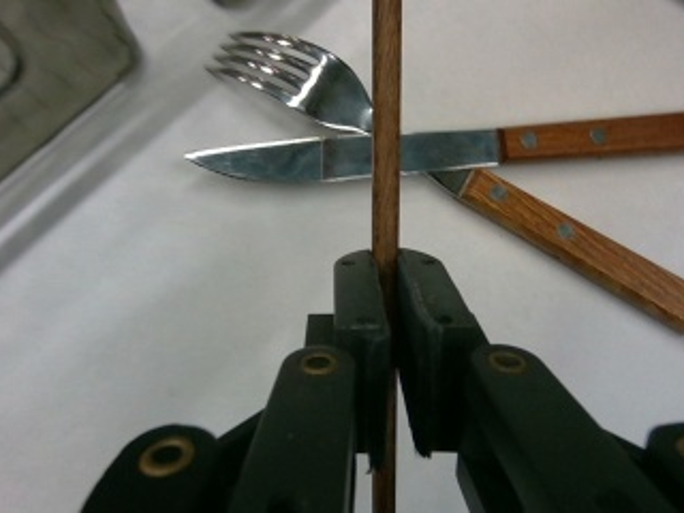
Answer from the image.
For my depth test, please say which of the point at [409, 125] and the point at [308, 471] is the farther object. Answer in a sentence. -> In terms of distance to the camera, between the point at [409, 125] and the point at [308, 471] the larger belongs to the point at [409, 125].
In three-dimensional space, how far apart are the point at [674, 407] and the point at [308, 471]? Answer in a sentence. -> The direct distance between the point at [674, 407] and the point at [308, 471] works out to 167 millimetres.
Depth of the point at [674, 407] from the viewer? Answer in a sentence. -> The picture puts the point at [674, 407] at a depth of 161 millimetres.
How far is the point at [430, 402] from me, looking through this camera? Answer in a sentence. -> Relative to the camera, the point at [430, 402] sits at a depth of 74 millimetres.
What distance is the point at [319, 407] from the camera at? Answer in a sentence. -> The point at [319, 407] has a depth from the camera of 60 millimetres.
